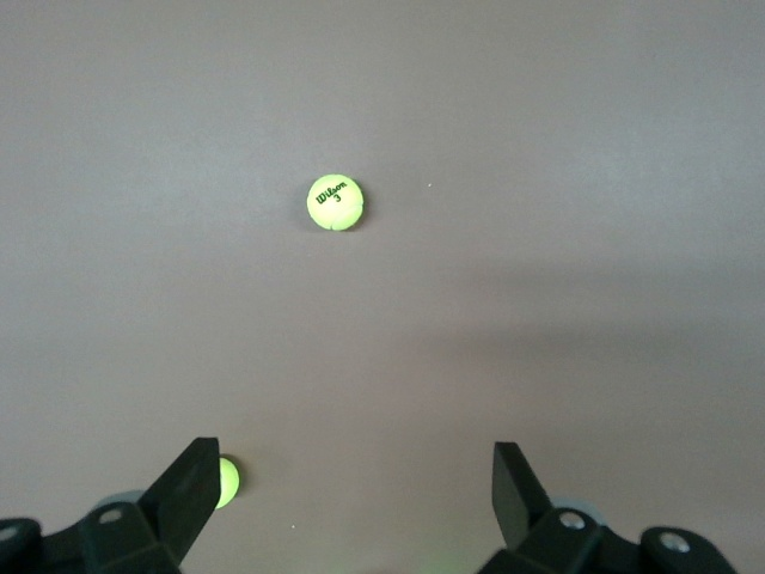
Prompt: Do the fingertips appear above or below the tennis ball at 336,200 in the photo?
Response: below

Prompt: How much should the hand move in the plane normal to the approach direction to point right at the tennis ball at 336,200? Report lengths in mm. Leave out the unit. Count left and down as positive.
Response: (49, -136)

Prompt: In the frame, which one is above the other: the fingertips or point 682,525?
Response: the fingertips

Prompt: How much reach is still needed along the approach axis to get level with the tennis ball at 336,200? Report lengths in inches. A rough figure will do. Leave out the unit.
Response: 16

